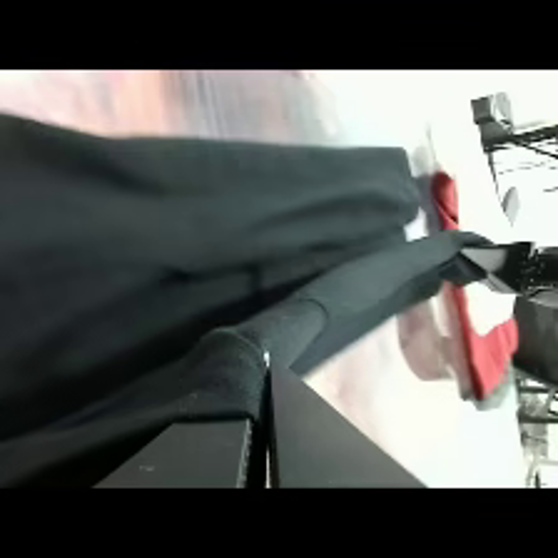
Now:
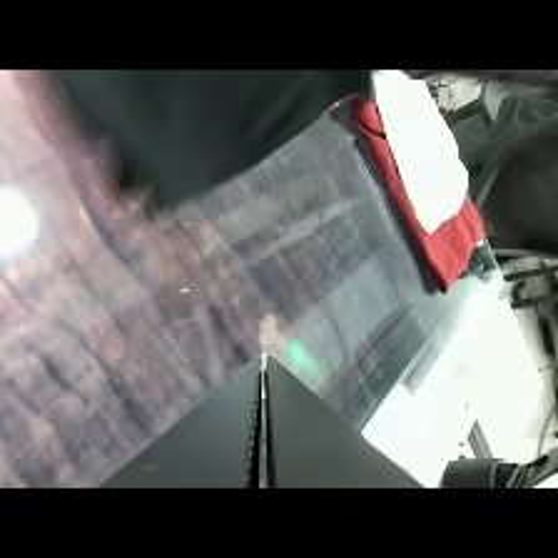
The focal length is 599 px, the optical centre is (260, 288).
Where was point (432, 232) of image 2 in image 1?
[481, 335]
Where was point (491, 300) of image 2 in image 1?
[507, 419]
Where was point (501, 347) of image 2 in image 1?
[509, 471]
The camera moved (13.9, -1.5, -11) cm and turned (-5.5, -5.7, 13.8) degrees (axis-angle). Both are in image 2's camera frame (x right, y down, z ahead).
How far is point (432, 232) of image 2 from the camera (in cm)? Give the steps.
Same point in image 1: (481, 335)
Lens distortion: small
Without the rotation = (481, 335) rotated by (5.5, 5.7, -13.8) degrees = (549, 215)
Disparity in x = 549 − 432 = 117 px
Pixels from centre = 549 − 260 = 289 px
Depth = (focal length × move right − pixels from centre × move ahead) ÷ disparity = (599 × 13.9 − 289 × (-11)) ÷ 117 = (8326.1 − (-3179)) ÷ 117 = 11505.1 ÷ 117 = 98.3 cm
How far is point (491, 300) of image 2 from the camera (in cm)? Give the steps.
Same point in image 1: (507, 419)
Lens distortion: small
Without the rotation = (507, 419) rotated by (5.5, 5.7, -13.8) degrees = (595, 293)
Disparity in x = 595 − 491 = 104 px
Pixels from centre = 595 − 260 = 335 px
Depth = (focal length × move right − pixels from centre × move ahead) ÷ disparity = (599 × 13.9 − 335 × (-11)) ÷ 104 = (8326.1 − (-3685)) ÷ 104 = 12011.1 ÷ 104 = 115.5 cm
